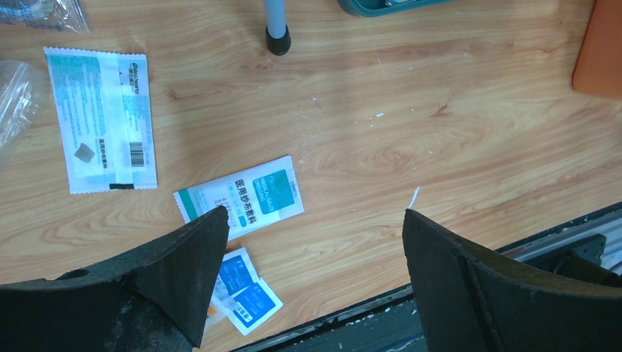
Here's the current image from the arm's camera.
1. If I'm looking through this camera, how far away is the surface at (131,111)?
0.234 m.
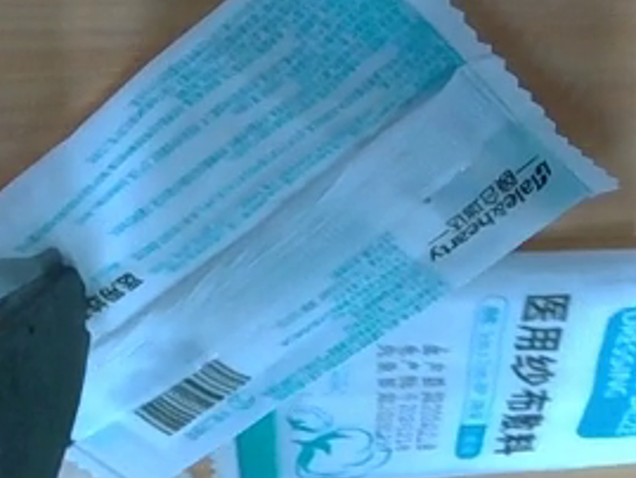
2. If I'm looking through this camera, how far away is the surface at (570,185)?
0.144 m.
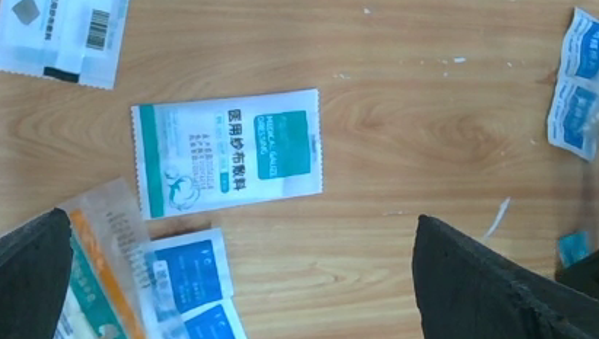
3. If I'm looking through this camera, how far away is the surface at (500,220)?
0.421 m.
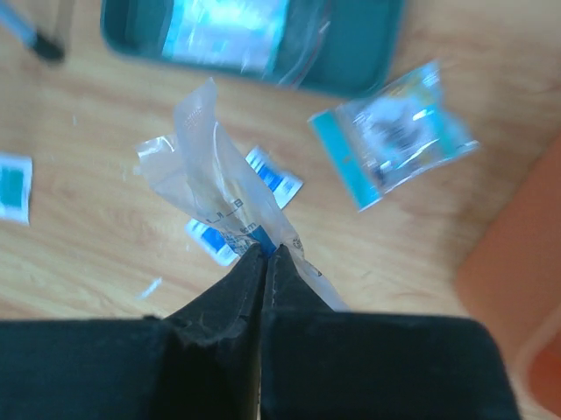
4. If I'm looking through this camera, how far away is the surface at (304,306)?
0.084 m.
